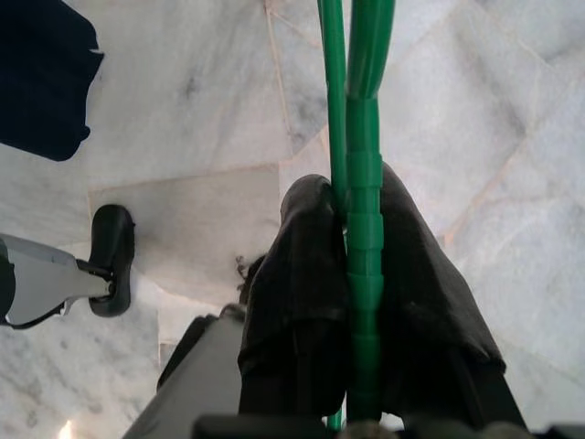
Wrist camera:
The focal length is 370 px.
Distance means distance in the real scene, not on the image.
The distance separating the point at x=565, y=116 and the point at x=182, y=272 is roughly 74.1 cm.
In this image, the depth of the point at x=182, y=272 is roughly 66.2 cm.
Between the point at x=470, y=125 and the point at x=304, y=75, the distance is 30.6 cm.
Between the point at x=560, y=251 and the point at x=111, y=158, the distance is 82.6 cm.
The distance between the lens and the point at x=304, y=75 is 64.2 cm.
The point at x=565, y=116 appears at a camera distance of 65.4 cm.
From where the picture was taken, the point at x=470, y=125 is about 65.0 cm away.
